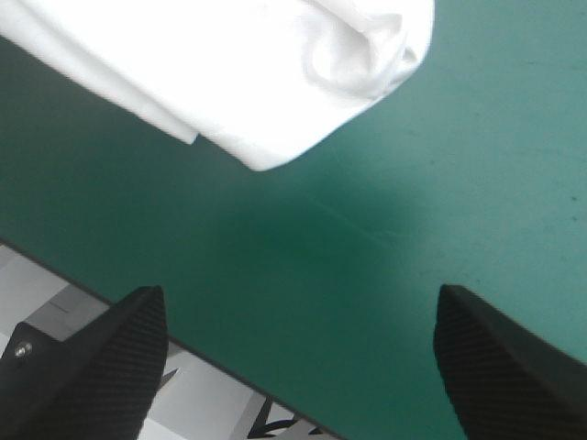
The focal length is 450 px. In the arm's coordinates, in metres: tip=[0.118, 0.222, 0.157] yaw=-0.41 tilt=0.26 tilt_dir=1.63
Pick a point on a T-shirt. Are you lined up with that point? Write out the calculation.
T-shirt: pixel (274, 74)
Going straight down, the gripper lands at: (315, 249)
Error right in the image ≈ -0.017 m
Error up in the image ≈ 0.072 m
Image right, in the arm's axes = (cos(yaw), sin(yaw)) = (cos(-0.41), sin(-0.41)) = (0.917, -0.399)
Image up, in the arm's axes = (-sin(yaw), cos(yaw)) = (0.399, 0.917)
Move = error right × image right + error up × image up = -0.017 × (0.917, -0.399) + 0.072 × (0.399, 0.917) = (0.013, 0.073) m
Target = tip + move = (0.118, 0.222) + (0.013, 0.073) = (0.131, 0.295) m
Length of the move = √(0.013² + 0.073²) = 0.074 m
Lined up (within 0.02 m)? 0.074 ≥ 0.02, so no
